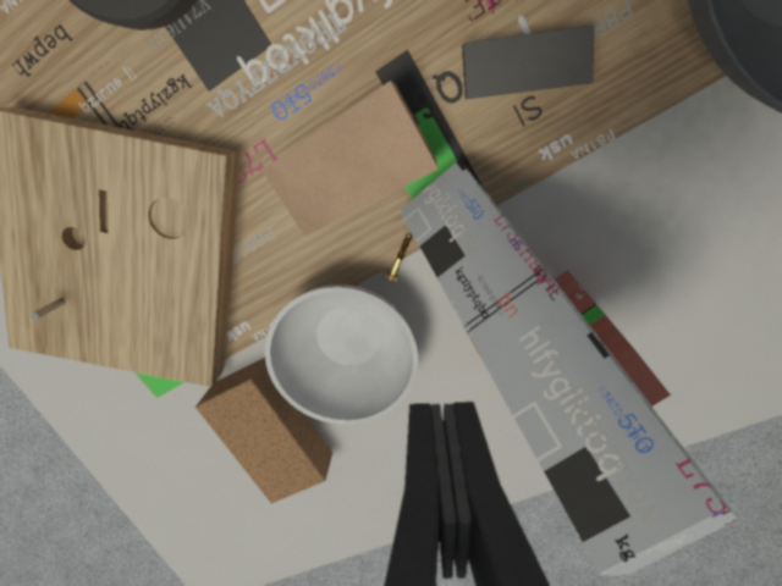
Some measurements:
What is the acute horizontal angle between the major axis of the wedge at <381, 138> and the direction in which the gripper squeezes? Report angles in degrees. Roughly 28°
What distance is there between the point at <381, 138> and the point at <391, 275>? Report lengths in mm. Roughly 92 mm
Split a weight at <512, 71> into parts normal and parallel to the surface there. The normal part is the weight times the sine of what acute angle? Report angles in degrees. Roughly 90°
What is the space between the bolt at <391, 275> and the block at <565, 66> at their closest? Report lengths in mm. Roughly 86 mm
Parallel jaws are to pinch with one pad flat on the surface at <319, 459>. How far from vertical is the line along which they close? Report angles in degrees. Roughly 89°
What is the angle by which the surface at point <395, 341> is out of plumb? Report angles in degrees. Roughly 47°
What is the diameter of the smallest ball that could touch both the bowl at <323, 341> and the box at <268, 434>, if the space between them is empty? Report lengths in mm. Roughly 15 mm
